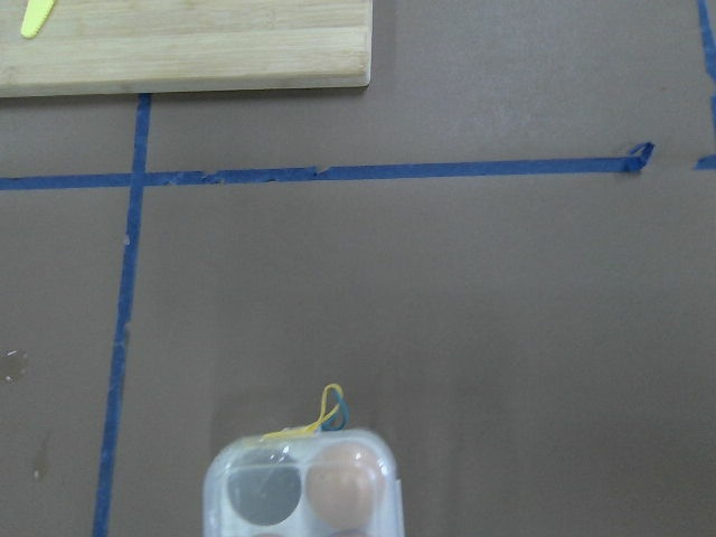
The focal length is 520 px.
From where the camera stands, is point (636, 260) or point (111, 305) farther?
point (111, 305)

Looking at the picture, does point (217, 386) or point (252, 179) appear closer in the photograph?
point (217, 386)

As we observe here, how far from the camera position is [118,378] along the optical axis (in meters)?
0.345

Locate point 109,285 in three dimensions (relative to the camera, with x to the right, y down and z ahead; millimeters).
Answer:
(-173, 13, 358)

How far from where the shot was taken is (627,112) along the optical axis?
0.345 m

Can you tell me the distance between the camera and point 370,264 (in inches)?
13.50

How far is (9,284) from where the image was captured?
365 millimetres

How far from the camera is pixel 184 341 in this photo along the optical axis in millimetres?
346

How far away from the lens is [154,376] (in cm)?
34.4

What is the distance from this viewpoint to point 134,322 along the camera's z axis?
352 millimetres

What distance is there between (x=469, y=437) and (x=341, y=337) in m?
0.100

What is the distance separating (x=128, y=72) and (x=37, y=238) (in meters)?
0.136

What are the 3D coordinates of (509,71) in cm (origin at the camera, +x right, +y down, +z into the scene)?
(10.4, -13.6, 35.8)

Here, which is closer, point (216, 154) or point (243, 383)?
point (243, 383)

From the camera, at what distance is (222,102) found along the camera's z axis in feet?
1.230

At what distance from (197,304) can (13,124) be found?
0.205 meters

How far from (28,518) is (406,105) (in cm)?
37.2

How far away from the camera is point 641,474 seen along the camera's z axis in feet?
1.001

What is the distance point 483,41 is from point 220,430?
0.319 m

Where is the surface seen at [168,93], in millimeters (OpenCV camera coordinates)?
(-141, -128, 381)

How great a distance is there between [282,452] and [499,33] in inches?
12.32
